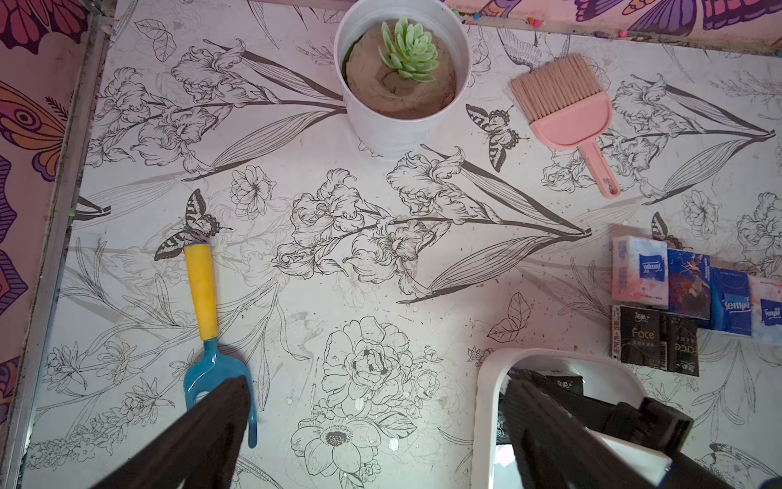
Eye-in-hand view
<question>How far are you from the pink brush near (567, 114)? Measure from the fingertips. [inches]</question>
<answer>17.4 inches away.</answer>
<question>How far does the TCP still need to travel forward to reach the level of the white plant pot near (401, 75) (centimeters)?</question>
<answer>23.8 centimeters forward.</answer>
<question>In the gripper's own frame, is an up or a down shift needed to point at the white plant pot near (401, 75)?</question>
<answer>You'd move up.</answer>
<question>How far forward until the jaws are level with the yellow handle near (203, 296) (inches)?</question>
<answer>7.3 inches ahead.</answer>
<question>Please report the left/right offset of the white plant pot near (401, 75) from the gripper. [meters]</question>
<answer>It comes to 0.019 meters to the right.</answer>
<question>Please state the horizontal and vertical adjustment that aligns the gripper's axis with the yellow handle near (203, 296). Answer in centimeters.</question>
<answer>You'd move 19.9 centimeters to the left and 10.3 centimeters down.</answer>
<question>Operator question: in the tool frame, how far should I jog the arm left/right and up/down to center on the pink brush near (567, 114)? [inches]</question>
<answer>The alignment correction needed for the pink brush near (567, 114) in the gripper's own frame is 10.3 inches to the right and 2.4 inches up.</answer>
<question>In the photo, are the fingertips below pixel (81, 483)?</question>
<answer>No.</answer>
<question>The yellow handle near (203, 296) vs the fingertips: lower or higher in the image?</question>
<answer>In the image, the yellow handle near (203, 296) appears higher than the fingertips.</answer>
